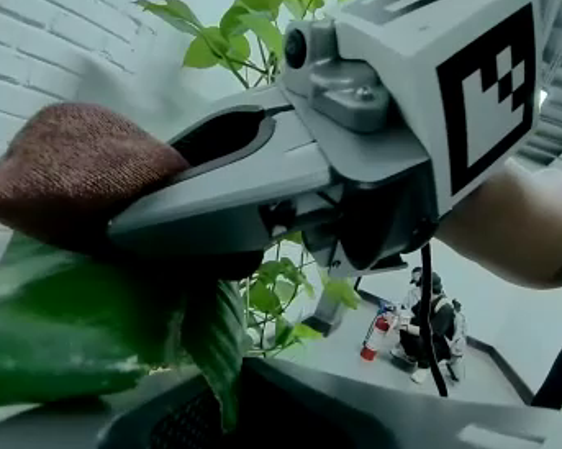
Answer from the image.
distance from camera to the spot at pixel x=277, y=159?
around 10.3 centimetres
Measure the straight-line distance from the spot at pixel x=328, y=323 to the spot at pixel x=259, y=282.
around 195.7 centimetres
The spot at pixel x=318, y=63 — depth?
around 11.0 centimetres
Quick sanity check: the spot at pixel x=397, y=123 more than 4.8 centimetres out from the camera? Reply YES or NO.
YES
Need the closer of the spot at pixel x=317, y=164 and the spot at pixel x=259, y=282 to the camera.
the spot at pixel x=317, y=164
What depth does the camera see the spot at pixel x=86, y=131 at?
around 8.4 centimetres
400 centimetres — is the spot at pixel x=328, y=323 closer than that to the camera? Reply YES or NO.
YES
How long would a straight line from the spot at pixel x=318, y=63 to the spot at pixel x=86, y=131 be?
around 11.1 centimetres
